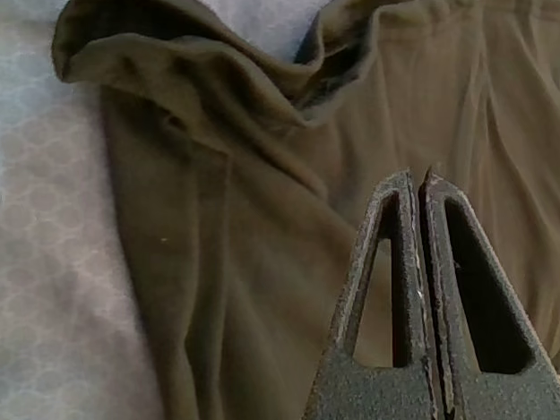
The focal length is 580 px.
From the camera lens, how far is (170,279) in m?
0.19

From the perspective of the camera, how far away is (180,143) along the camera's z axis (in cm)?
19.2

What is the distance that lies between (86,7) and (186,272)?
8.2 centimetres

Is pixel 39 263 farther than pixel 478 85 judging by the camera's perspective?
No

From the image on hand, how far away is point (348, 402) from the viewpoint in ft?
0.24

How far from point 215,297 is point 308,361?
0.179 feet

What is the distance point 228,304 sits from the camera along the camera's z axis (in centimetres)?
20.5

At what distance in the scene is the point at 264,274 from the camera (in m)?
0.22

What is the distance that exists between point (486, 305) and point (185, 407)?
0.447ft

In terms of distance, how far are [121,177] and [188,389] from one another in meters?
0.07

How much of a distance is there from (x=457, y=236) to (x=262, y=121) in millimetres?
111

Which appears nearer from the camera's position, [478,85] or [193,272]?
[193,272]

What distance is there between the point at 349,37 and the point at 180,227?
4.24 inches

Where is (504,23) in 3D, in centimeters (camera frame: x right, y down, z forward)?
(13.4, -11.1, 33.0)

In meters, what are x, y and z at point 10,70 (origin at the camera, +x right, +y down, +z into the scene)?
(-0.071, -0.037, 0.167)

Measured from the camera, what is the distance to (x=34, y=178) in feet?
0.56

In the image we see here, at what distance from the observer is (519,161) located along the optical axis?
354mm

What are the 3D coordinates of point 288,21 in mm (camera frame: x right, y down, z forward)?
(4, -73, 227)

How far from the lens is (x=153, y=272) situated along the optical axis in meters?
0.19

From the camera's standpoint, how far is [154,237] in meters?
0.19
